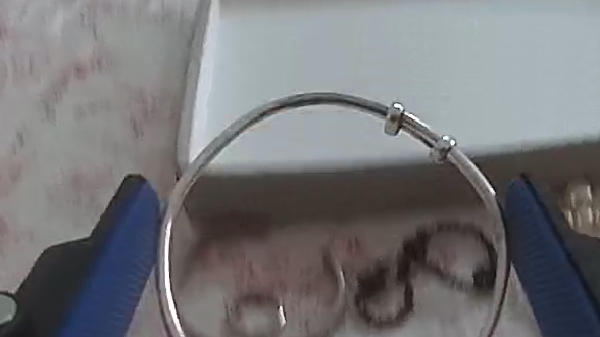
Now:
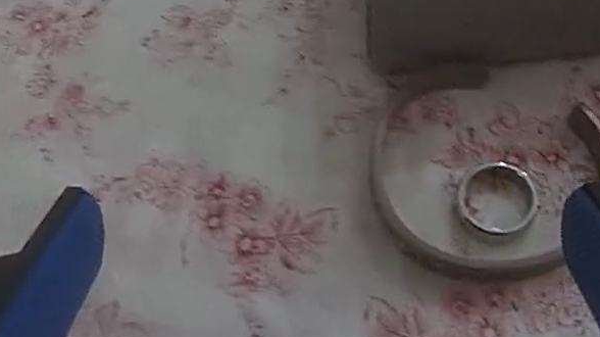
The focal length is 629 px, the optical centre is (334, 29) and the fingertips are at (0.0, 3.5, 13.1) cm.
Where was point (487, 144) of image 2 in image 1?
[261, 278]
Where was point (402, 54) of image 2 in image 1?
[211, 215]
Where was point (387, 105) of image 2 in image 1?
[197, 248]
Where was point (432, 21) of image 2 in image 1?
[232, 195]
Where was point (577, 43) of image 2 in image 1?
[346, 208]
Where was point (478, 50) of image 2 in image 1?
[267, 213]
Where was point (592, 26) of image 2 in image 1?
[359, 196]
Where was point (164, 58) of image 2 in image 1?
[60, 206]
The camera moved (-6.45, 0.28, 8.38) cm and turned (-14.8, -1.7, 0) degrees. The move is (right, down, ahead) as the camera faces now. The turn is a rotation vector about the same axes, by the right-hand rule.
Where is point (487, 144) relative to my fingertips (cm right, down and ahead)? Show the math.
In image 1: (261, 278)
Lens distortion: noticeable, but triangulation still works here
With the camera's turn undone = (261, 278) rotated by (14.8, 1.7, 0) degrees = (284, 104)
Shift in x = 284 - 487 = -203 px
Pixels from centre = 284 - 334 = -50 px
Depth = (focal length * move right - pixels from centre * move ahead) / shift = (629 * (-6.45) - (-50) * 8.38) / (-203) = (-4057.05 - (-419)) / (-203) = -3638.05 / (-203) = 17.9 cm
Right of the camera ~ 4.5 cm
Down from the camera ~ 3.4 cm
From the fingertips = (right, down, depth) - fingertips = (4.5, 3.4, 17.9) - (0.0, 3.5, 13.1) = (4.5, -0.1, 4.8) cm
If I closed now, would that point be between the fingertips? no
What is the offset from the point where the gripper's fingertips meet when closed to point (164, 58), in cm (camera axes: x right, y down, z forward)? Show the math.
In image 1: (60, 206)
Lens distortion: too large to triangulate
Depth ~ 19.6 cm
Right of the camera = (x - centre x) * depth / focal length = (164 - 334) * 19.6 / 629 = -5.3 cm
Down from the camera = (y - centre y) * depth / focal length = (58 - 29) * 19.6 / 629 = 0.9 cm
From the fingertips = (right, down, depth) - fingertips = (-5.3, 0.9, 19.6) - (0.0, 3.5, 13.1) = (-5.3, -2.6, 6.5) cm
If I closed now, would that point be between the fingertips? no
